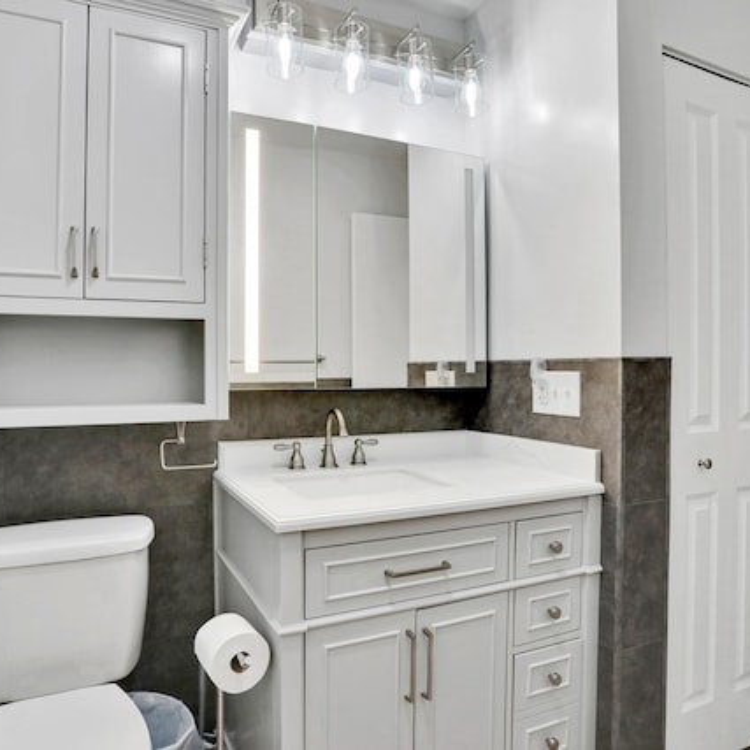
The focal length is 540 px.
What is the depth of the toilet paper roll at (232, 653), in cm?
121.8
